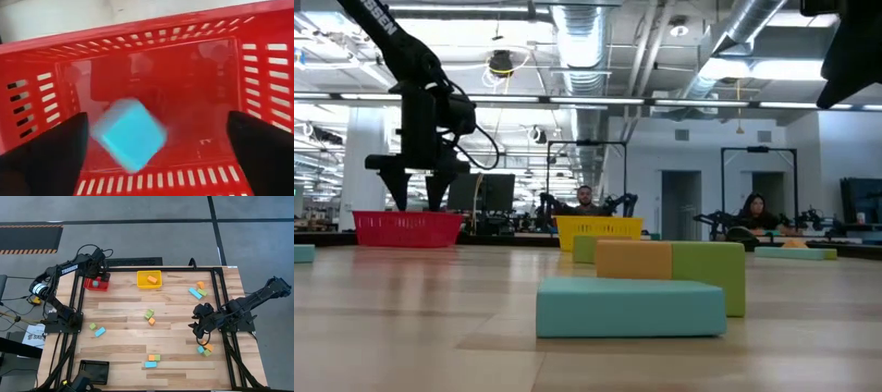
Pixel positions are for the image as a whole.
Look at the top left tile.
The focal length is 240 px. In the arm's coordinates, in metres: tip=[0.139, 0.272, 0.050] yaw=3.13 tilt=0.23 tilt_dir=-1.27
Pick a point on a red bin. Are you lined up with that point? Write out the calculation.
Red bin: at (293, 57)
Spot straight below the gripper: (156, 98)
Offset right in the picture ~ 0.062 m
Offset up in the picture ~ 0.030 m
Picture right, in the arm's axes = (cos(yaw), sin(yaw)) = (cos(3.13), sin(3.13)) = (-1.000, 0.012)
Picture up, in the arm's axes = (-sin(yaw), cos(yaw)) = (-0.012, -1.000)
Move = offset right * picture right + offset up * picture up = 0.062 * (-1.000, 0.012) + 0.030 * (-0.012, -1.000) = (-0.062, -0.029) m
Goal = tip + move = (0.139, 0.272) + (-0.062, -0.029) = (0.077, 0.243) m
Distance to move = sqrt((-0.062)**2 + (-0.029)**2) = 0.068 m
Lined up (within 0.02 m)? 0.068 >= 0.02, so no
